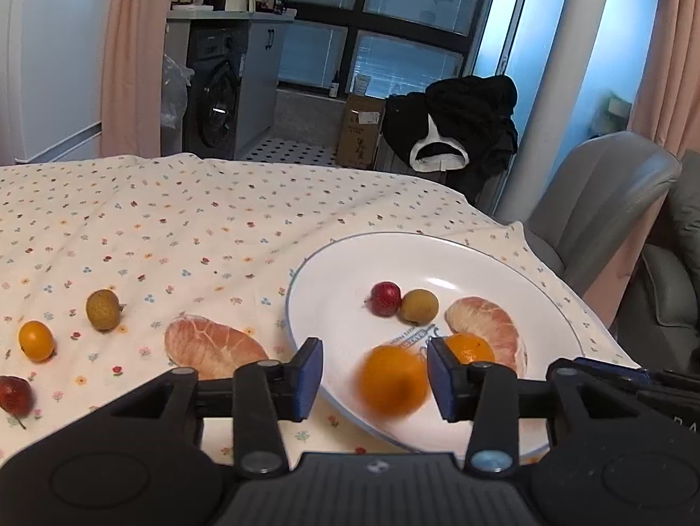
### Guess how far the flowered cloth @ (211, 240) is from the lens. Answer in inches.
It's 12.7 in away.

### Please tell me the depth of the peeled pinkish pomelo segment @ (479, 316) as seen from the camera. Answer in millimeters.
About 285 mm.

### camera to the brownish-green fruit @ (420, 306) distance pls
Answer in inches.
About 11.0 in.

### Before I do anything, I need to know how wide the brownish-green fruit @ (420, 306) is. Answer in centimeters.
Approximately 2.8 cm.

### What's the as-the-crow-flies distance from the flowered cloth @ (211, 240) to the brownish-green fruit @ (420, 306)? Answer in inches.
I get 7.4 in.

